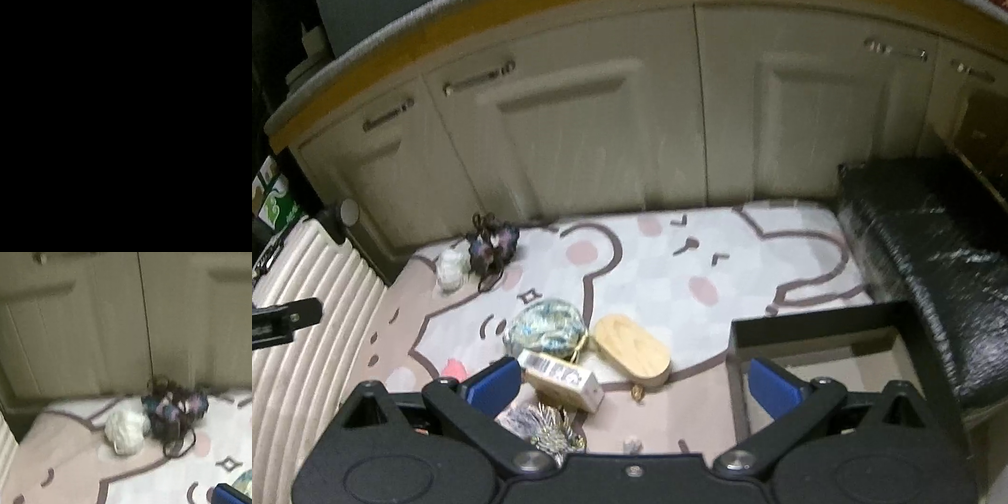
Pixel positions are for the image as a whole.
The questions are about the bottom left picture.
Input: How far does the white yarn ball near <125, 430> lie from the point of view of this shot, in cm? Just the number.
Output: 43.6
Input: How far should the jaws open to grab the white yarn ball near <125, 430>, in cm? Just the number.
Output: 5.9
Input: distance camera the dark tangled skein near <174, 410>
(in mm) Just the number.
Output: 440
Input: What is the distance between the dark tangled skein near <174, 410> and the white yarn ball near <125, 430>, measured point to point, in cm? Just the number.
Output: 7.3
